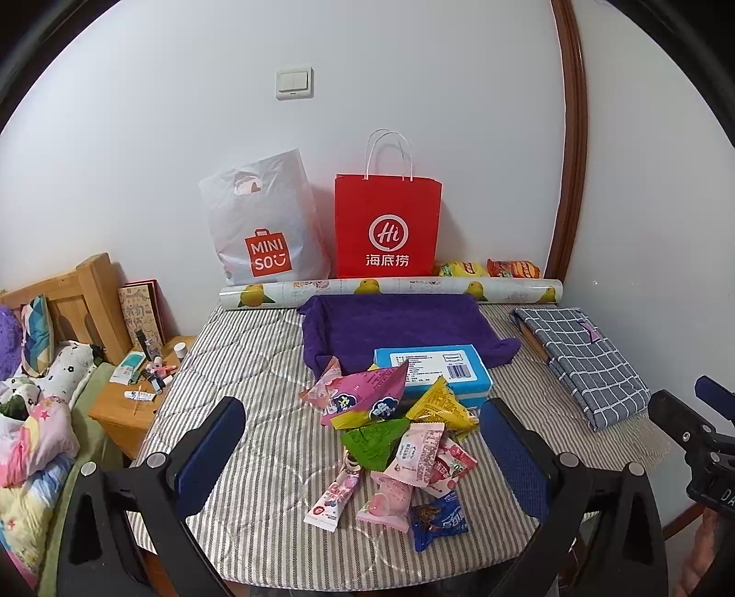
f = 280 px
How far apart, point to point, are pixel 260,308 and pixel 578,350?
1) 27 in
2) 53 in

1

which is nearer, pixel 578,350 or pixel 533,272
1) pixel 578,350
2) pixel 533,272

1

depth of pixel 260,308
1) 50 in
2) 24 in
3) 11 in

2

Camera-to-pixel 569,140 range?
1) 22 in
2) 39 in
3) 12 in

1

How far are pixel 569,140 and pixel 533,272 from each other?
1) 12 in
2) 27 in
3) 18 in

3

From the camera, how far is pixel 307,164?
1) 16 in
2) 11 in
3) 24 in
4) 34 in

3

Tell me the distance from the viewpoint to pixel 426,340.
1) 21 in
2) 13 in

1

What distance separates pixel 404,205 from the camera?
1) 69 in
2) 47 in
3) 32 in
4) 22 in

4

